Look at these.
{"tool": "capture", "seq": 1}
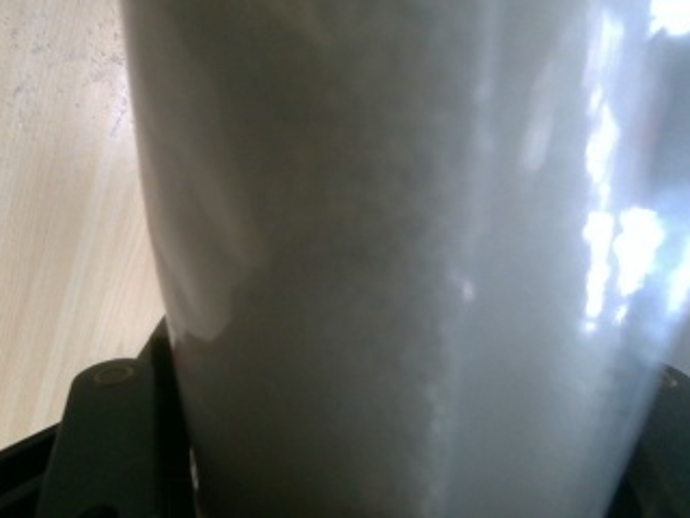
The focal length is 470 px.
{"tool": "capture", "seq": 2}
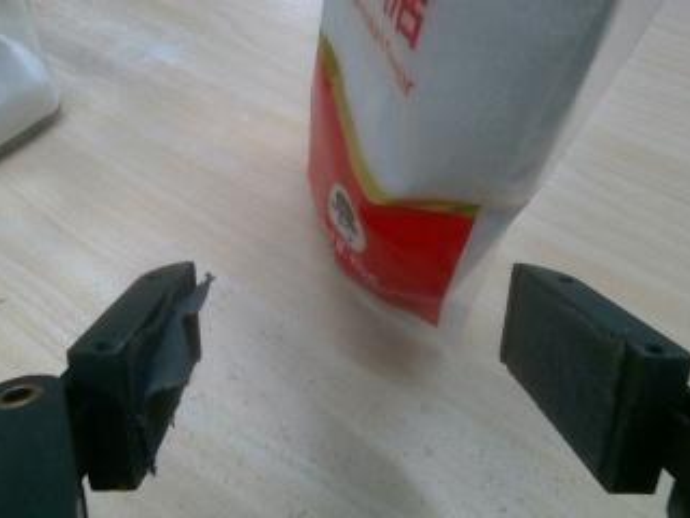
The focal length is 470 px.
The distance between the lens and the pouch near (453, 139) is 4.0 inches.
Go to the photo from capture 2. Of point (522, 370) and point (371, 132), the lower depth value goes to point (522, 370).
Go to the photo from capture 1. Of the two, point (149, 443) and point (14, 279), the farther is point (14, 279).
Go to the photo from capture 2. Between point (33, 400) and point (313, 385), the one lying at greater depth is point (313, 385).
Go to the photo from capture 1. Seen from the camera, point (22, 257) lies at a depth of 7.4 inches.
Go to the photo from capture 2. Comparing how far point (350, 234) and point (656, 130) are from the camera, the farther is point (656, 130).
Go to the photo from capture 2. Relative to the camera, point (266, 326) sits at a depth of 6.5 inches.
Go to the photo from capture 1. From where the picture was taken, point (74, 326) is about 9.5 inches away.
